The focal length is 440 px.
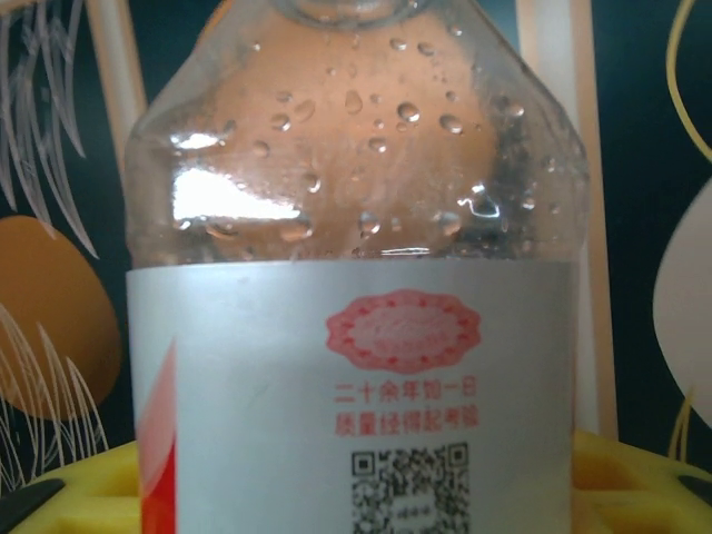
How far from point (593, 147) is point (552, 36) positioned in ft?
0.249

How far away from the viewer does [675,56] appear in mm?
261

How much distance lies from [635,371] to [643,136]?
0.155 m

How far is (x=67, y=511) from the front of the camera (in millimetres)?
60

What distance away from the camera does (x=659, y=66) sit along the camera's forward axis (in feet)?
0.867

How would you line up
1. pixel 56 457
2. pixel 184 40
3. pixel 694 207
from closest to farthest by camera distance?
1. pixel 694 207
2. pixel 184 40
3. pixel 56 457

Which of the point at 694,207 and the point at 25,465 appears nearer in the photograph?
the point at 694,207

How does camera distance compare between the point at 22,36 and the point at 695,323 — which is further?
the point at 22,36

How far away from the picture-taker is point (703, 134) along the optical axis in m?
0.263

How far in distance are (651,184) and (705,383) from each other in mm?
135

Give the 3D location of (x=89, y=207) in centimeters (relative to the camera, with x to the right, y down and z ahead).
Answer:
(-25.7, -6.2, 42.1)

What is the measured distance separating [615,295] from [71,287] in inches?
19.29

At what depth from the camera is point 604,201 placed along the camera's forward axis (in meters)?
0.285

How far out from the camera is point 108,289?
43.1 cm

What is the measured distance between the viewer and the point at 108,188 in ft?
1.346

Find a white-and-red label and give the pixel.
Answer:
(356, 335)

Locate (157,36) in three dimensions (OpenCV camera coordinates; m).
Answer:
(-0.167, -0.199, 0.368)

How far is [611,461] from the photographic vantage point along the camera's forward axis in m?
0.068
